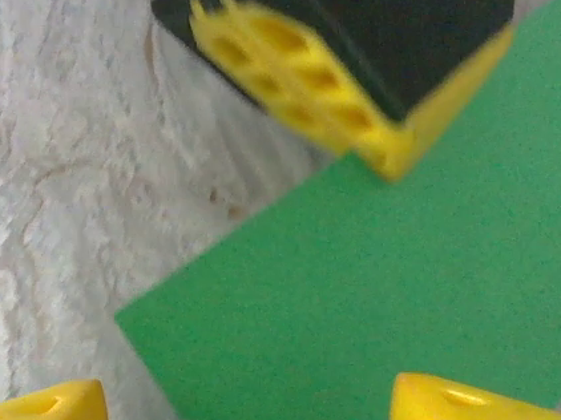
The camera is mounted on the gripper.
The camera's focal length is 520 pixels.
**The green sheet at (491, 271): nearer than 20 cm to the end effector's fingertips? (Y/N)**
Y

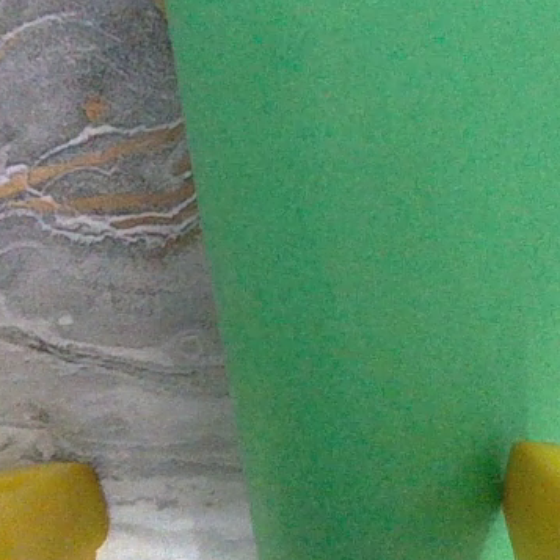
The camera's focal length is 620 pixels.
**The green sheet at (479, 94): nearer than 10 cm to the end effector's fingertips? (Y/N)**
Y

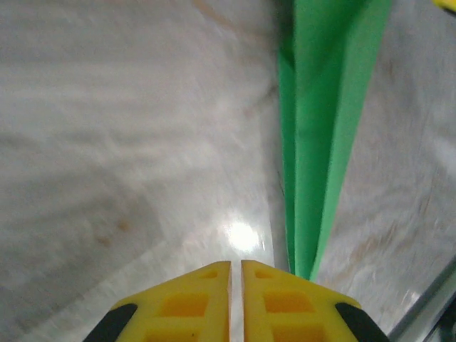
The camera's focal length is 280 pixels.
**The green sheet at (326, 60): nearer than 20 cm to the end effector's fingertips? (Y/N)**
Y

